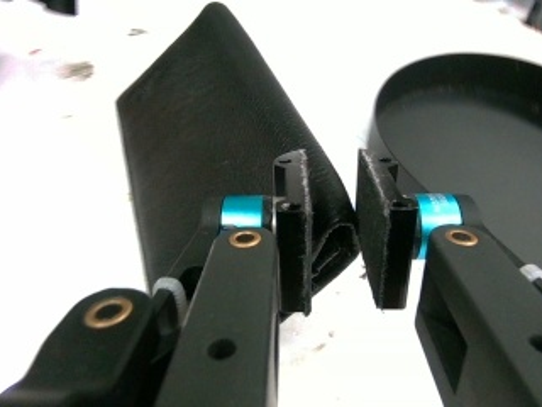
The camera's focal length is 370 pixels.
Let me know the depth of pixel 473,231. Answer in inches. Approximately 3 in.
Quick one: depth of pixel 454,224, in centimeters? Approximately 8 cm.
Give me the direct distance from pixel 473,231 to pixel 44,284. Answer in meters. Approximately 0.18 m.
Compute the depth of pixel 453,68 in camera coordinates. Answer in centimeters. Approximately 25 cm.
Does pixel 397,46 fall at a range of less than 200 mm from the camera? No.
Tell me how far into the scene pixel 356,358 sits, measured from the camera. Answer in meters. Approximately 0.15 m.
